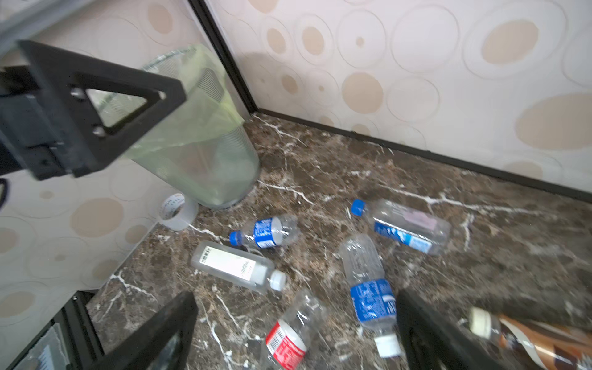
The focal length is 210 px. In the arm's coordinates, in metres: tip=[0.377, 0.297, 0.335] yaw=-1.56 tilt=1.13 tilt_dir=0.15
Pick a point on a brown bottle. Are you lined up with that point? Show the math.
Brown bottle: pixel (527, 341)
Where the gripper would land if lowered straight down: (349, 334)
Error right in the image ≈ 0.218 m
Error up in the image ≈ -0.012 m
Image right, in the arm's axes = (cos(yaw), sin(yaw)) = (cos(-1.56), sin(-1.56)) = (0.011, -1.000)
Image up, in the arm's axes = (-sin(yaw), cos(yaw)) = (1.000, 0.011)
Move = error right × image right + error up × image up = 0.218 × (0.011, -1.000) + (-0.012) × (1.000, 0.011) = (-0.010, -0.218) m
Target = tip + move = (0.377, 0.297) + (-0.010, -0.218) = (0.367, 0.079) m
Distance to move = √((-0.010)² + (-0.218)²) = 0.218 m
Lined up (within 0.02 m)? 0.218 ≥ 0.02, so no
